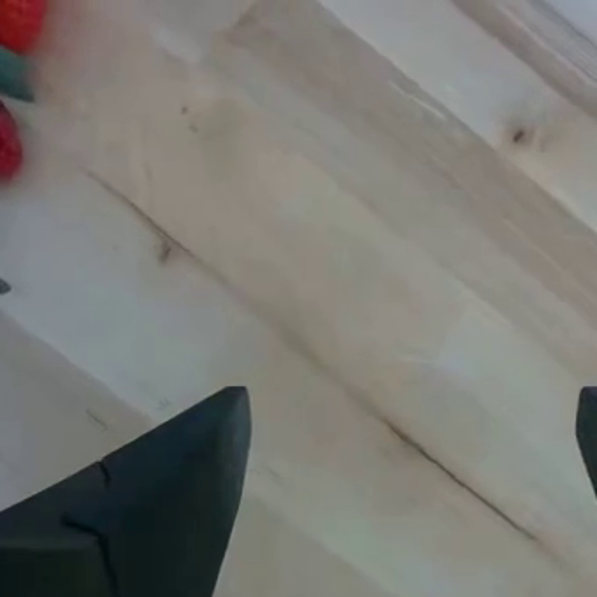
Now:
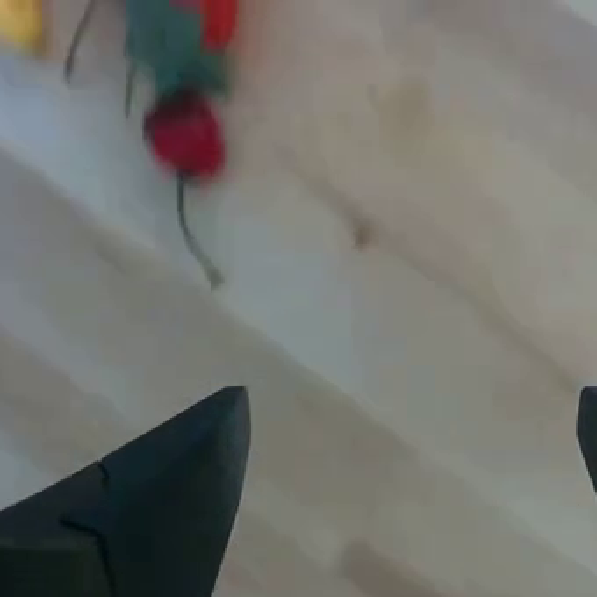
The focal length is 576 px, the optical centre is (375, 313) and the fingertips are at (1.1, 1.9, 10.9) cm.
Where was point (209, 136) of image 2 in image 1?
[2, 136]
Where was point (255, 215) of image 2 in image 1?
[52, 224]
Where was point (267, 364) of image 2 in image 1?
[64, 385]
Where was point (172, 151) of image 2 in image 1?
out of view
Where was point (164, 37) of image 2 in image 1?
out of view
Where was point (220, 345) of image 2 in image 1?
[4, 360]
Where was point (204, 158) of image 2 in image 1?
out of view
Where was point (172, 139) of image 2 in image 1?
out of view
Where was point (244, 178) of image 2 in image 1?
[44, 188]
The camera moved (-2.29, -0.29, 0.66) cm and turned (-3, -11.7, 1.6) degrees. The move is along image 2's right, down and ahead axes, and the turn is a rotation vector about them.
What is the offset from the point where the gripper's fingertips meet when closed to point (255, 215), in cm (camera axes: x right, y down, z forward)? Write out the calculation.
Same point in image 1: (52, 224)
Lens distortion: small
With the camera's turn undone = (52, 224) rotated by (3, 11.7, -1.6) degrees = (188, 209)
Shift in x = 188 - 255 = -67 px
Pixels from centre = 188 - 375 = -187 px
Depth = (focal length · move right - pixels from centre · move ahead) / shift = (576 · (-2.29) - (-187) · 0.66) / (-67) = (-1319.04 - (-123.42)) / (-67) = -1195.62 / (-67) = 17.8 cm
Right of the camera = (x - centre x) · depth / focal length = (255 - 375) · 17.8 / 576 = -3.7 cm
Down from the camera = (y - centre y) · depth / focal length = (215 - 313) · 17.8 / 576 = -3.0 cm
From the fingertips = (right, down, depth) - fingertips = (-3.7, -3.0, 17.8) - (1.1, 1.9, 10.9) = (-4.8, -4.9, 6.9) cm
Between the fingers? no
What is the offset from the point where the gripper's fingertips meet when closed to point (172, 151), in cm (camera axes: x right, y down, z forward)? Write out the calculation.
Same point in image 1: out of view, so can't triangulate
Depth by eye ≈ 15.6 cm
Right of the camera = (x - centre x) · depth / focal length = (172 - 375) · 15.6 / 576 = -5.5 cm
Down from the camera = (y - centre y) · depth / focal length = (151 - 313) · 15.6 / 576 = -4.4 cm
From the fingertips = (right, down, depth) - fingertips = (-5.5, -4.4, 15.6) - (1.1, 1.9, 10.9) = (-6.6, -6.3, 4.7) cm
Between the fingers? no
